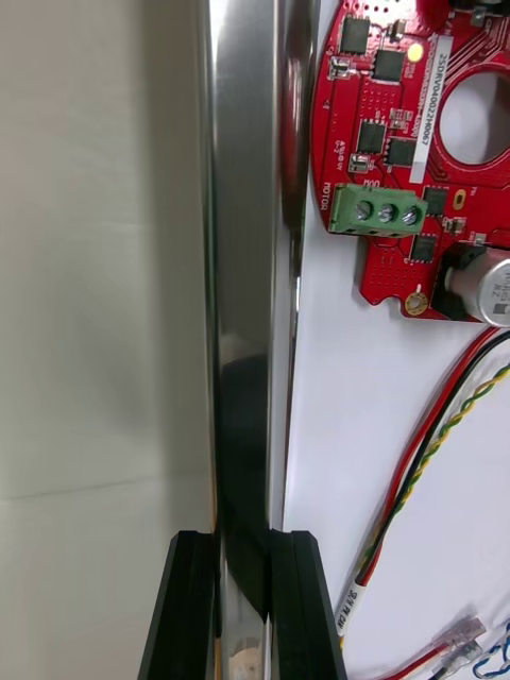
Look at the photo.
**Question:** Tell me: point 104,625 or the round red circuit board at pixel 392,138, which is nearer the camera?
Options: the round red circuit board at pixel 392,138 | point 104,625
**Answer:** the round red circuit board at pixel 392,138

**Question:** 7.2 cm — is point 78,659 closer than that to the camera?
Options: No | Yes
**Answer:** No

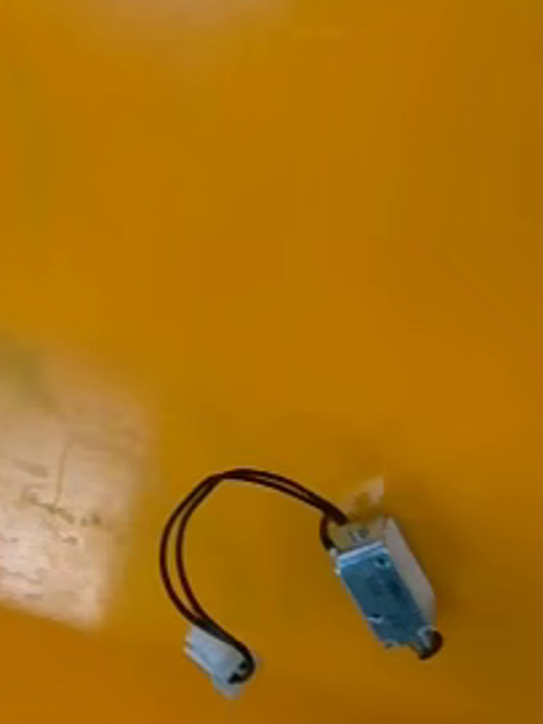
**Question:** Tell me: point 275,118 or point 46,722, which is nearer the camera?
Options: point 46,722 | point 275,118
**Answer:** point 275,118

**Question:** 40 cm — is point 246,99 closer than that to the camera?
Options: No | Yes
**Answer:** Yes

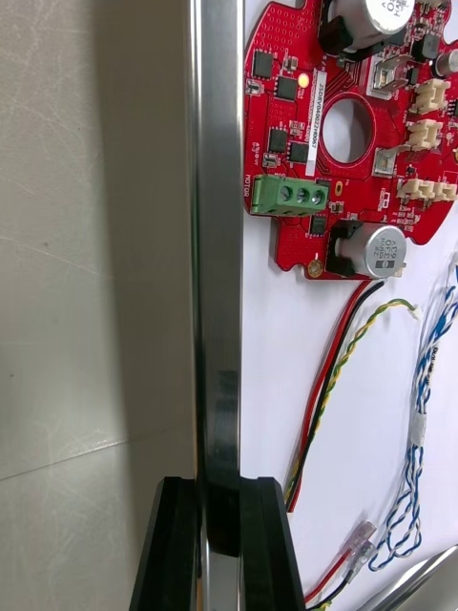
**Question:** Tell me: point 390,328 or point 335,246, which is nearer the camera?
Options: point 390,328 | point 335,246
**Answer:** point 335,246

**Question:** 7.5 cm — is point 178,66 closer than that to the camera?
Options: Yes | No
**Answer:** No

